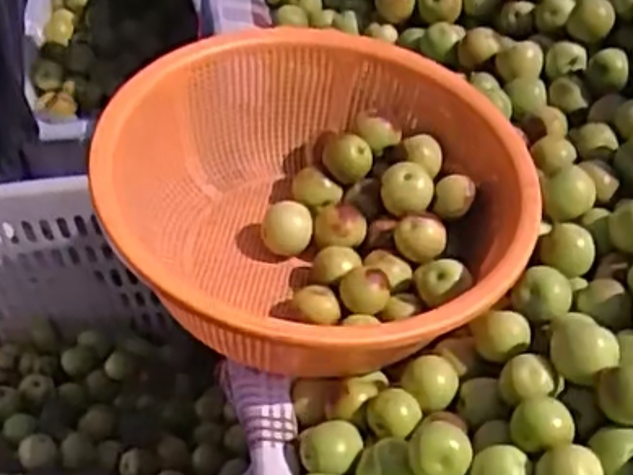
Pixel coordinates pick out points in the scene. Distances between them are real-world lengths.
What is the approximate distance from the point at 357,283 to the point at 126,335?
1.595 ft

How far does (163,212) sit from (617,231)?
1.035 feet

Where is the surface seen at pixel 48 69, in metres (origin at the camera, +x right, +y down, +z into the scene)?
(-0.317, -0.199, 1.103)

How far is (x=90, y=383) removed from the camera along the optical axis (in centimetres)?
94.6

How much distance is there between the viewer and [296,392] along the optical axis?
21.89 inches

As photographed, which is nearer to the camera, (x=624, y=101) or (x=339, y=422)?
(x=339, y=422)

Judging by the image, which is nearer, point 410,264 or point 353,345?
point 353,345

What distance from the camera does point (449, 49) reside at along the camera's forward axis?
715 millimetres

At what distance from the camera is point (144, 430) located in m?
0.92

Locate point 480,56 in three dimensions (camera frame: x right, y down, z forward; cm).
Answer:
(12.8, -14.2, 70.6)

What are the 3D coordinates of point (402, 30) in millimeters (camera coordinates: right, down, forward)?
(72, -174, 763)

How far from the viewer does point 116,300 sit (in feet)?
3.25

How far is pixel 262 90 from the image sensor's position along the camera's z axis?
2.378 feet

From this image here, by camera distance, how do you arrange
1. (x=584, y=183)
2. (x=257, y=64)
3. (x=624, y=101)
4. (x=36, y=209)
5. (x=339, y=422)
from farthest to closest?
(x=36, y=209) > (x=257, y=64) > (x=624, y=101) > (x=584, y=183) > (x=339, y=422)

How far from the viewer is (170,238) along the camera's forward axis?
25.61 inches

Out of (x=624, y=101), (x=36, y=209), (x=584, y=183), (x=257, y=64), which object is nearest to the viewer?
(x=584, y=183)

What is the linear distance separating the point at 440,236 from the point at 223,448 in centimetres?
40.8

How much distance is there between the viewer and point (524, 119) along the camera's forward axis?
0.64 metres

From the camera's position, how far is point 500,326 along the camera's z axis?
0.52 meters

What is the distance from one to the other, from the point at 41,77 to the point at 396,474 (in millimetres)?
798

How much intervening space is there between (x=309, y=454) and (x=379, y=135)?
24.7cm

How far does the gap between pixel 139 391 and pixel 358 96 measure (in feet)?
1.41

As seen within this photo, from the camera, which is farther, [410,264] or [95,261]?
[95,261]
